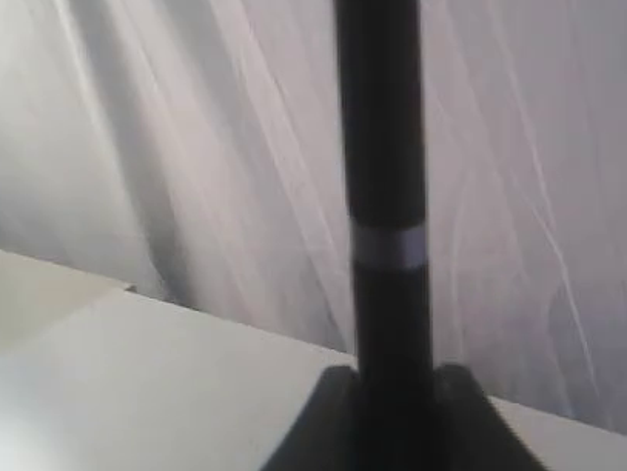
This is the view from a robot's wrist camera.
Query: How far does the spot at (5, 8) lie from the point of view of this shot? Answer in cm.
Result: 152.6
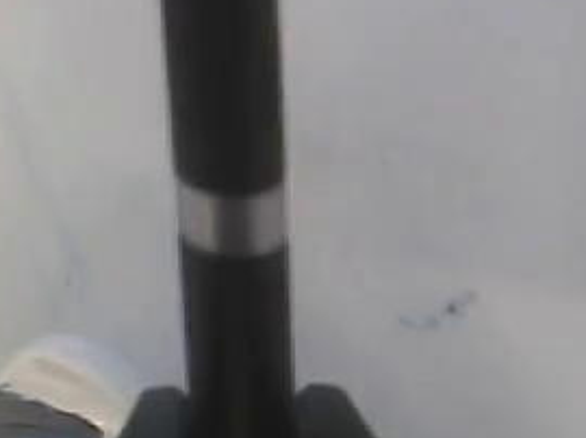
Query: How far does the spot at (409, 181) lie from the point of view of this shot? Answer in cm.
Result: 14.1
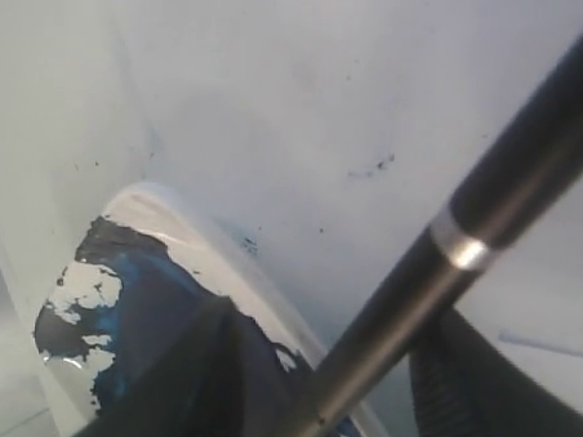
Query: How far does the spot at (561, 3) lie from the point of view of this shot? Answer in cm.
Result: 10.0
